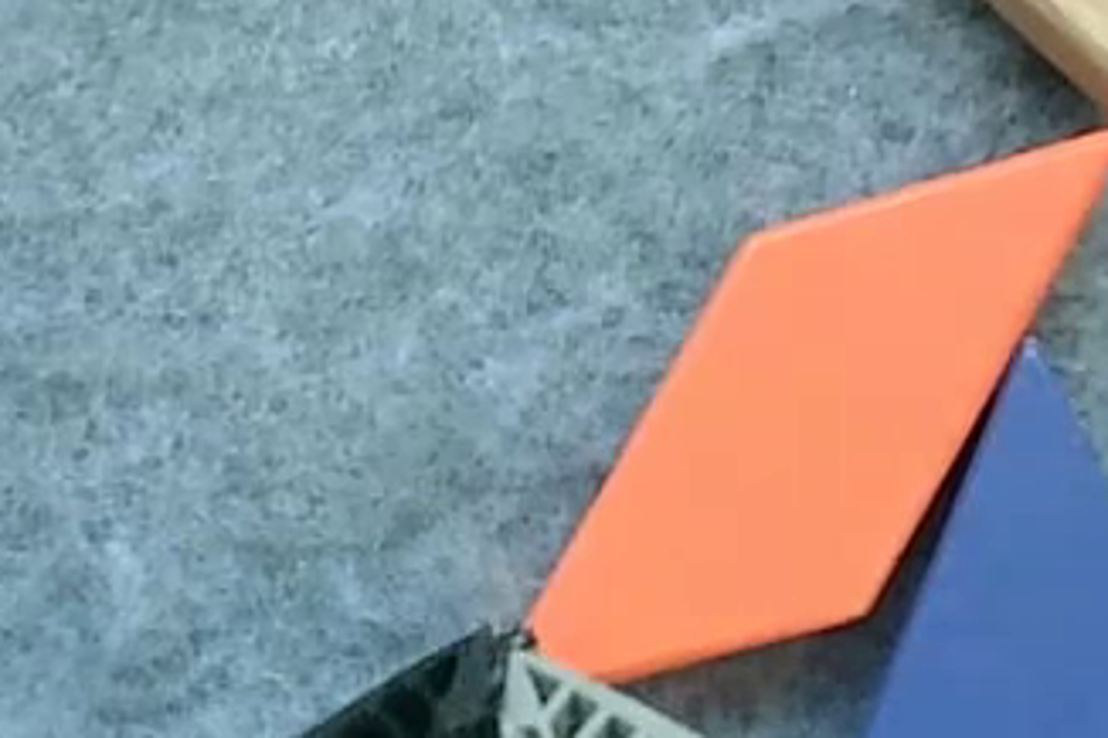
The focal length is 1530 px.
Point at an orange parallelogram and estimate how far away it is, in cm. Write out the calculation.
Position in the image: (814, 416)
Opposite edges: (702, 317), (953, 460)
Span in the image = sqrt((953 - 702)**2 + (460 - 317)**2) = 289 px
True span ~ 2.5 cm
Distance = focal length * true span / span in the image = 1530 * 2.5 / 289 = 13.2 cm
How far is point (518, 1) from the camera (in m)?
0.154
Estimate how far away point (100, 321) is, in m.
0.157
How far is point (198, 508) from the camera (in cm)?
15.2
